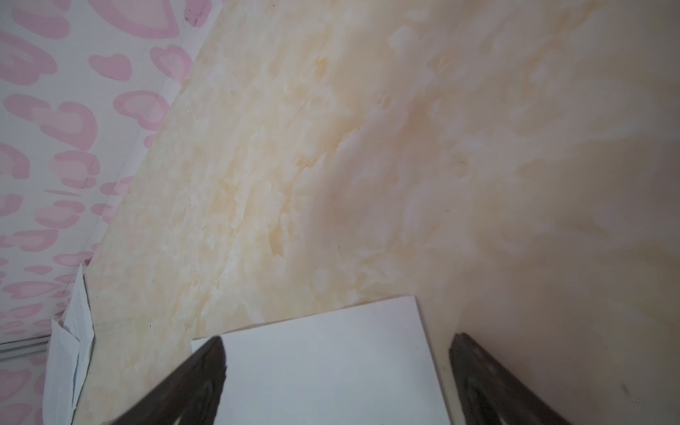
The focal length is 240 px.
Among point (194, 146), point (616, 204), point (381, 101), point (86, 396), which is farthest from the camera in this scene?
point (86, 396)

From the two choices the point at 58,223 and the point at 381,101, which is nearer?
the point at 381,101

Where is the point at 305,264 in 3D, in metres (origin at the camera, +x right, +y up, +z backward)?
(-0.020, -0.030, -0.149)

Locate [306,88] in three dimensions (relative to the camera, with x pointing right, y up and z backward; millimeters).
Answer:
(-21, 81, -165)

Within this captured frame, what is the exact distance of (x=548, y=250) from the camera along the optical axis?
8.6 centimetres

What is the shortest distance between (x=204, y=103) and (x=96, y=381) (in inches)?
16.84

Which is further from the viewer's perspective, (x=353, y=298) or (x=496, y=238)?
(x=353, y=298)

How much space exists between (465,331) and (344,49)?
0.521 ft

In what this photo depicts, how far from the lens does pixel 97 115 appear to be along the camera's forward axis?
12.08 inches

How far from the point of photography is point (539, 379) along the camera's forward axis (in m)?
0.083

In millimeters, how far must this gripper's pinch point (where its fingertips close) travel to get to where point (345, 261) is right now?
47

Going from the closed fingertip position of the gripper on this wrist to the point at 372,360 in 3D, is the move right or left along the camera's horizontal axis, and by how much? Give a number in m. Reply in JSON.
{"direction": "right", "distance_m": 0.018}

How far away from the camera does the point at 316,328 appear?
0.140m

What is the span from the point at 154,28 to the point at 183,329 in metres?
0.305

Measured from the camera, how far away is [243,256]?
0.608 feet

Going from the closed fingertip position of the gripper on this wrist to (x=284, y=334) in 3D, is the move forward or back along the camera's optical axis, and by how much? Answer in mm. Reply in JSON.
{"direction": "forward", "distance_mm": 59}

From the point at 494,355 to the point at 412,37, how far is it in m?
0.143

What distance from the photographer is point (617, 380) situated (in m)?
0.073

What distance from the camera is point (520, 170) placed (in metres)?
0.093

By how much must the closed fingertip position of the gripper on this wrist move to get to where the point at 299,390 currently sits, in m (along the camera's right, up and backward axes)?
(-0.022, -0.049, -0.048)

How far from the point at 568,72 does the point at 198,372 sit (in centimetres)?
16.2

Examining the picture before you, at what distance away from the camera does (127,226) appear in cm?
34.7

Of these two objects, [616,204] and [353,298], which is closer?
[616,204]

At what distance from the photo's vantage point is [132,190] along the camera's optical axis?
35.0cm

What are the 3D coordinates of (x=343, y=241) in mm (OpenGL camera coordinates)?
(3, -15, -135)

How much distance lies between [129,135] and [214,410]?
0.402 metres

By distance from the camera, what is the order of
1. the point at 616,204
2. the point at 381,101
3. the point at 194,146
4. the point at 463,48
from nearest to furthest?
the point at 616,204 < the point at 463,48 < the point at 381,101 < the point at 194,146
